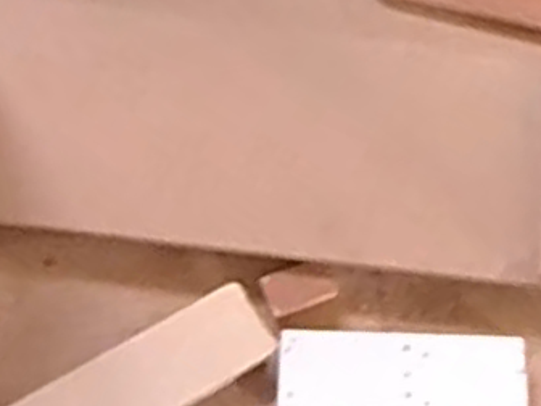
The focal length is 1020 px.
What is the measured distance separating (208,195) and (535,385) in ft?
0.975

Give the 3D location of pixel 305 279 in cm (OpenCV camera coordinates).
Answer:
(2.7, 5.9, 78.7)

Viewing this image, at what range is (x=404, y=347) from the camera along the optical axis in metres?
0.764

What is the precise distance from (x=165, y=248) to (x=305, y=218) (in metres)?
0.114

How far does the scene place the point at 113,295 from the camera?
0.797 metres

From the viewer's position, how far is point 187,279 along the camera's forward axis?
2.621ft

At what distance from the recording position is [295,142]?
83.8 cm

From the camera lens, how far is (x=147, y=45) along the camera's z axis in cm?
86.7

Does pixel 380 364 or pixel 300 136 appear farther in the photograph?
pixel 300 136

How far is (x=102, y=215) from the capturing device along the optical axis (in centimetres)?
81.7

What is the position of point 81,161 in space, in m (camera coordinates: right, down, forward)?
(-0.152, -0.033, 0.828)

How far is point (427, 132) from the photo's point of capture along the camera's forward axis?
2.745 ft

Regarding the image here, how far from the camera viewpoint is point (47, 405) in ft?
2.441

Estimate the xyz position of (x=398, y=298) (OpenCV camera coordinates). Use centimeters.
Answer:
(10.0, 7.5, 78.8)

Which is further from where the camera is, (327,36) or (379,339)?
(327,36)

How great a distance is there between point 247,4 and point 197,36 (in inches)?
2.08

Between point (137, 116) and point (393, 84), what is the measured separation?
214 mm

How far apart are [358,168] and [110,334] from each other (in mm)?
239

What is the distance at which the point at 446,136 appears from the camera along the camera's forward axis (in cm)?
83.2

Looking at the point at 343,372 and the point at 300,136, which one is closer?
the point at 343,372

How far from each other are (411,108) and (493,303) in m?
0.177
